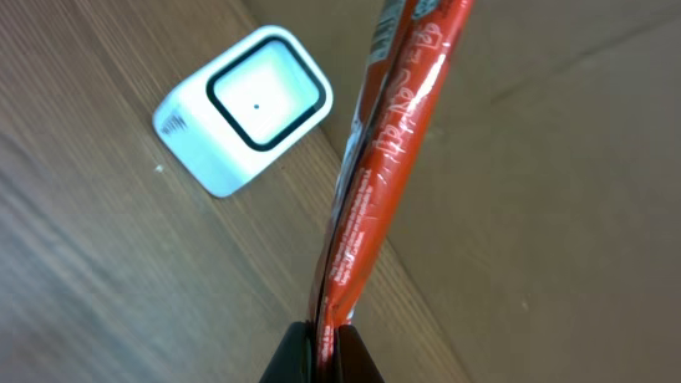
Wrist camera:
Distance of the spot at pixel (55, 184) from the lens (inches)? 10.8 inches.
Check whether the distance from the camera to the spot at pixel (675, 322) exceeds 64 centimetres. No.
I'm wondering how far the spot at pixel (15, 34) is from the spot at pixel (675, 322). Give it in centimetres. 53.4 centimetres.
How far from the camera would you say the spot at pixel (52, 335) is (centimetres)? 25.1 centimetres.
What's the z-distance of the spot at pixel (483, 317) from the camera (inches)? 16.8 inches.
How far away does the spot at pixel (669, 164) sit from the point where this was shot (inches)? 10.6 inches.
